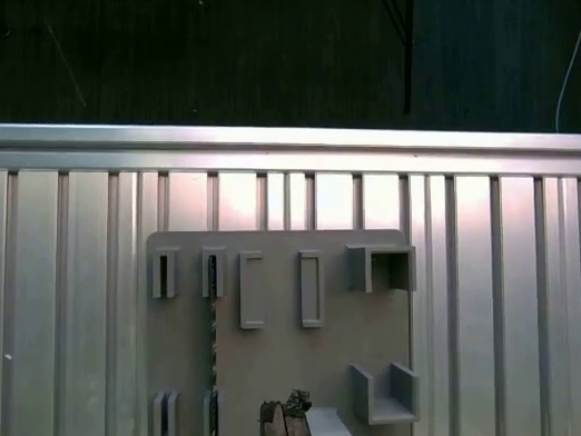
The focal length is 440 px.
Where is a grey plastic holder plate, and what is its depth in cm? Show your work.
Pixel: (313, 313)
Endpoints: (147, 345), (408, 340)
Apparent span = √((408 − 147)² + (345 − 340)²) = 261 px
Actual span ≈ 20.7 cm
Distance = focal length × actual span ÷ apparent span = 440 × 20.7 ÷ 261 = 34.9 cm
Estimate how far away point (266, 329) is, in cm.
34.5
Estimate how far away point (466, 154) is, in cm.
37.1
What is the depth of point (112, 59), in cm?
115.0
